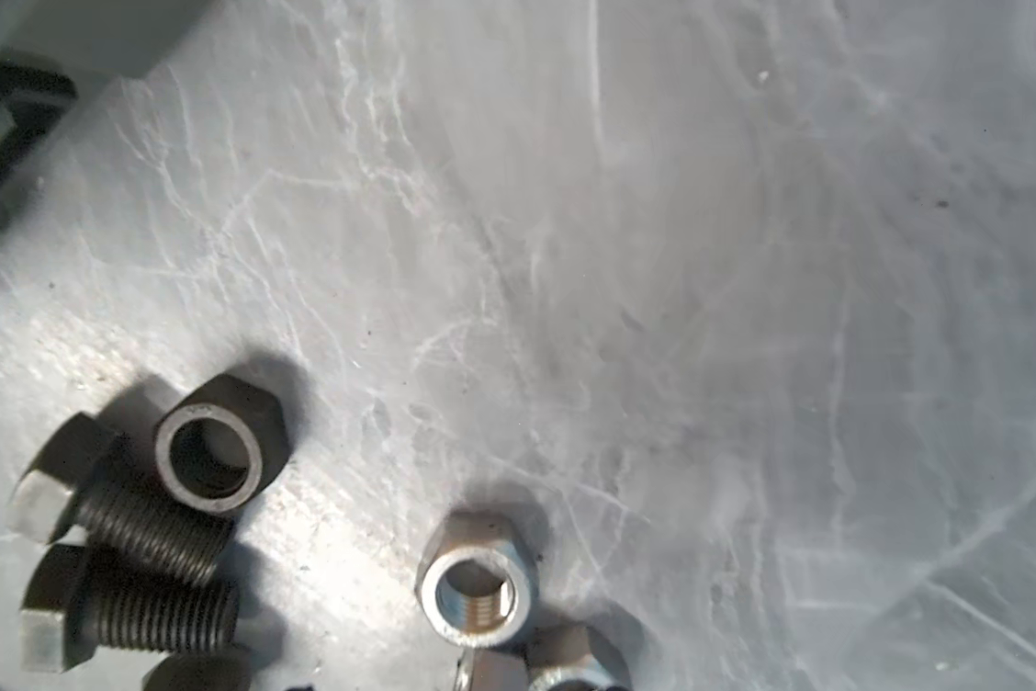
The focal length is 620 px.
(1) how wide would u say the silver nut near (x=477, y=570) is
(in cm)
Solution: Best guess: 2.5 cm.
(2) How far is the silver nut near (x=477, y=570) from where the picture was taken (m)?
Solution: About 0.140 m.
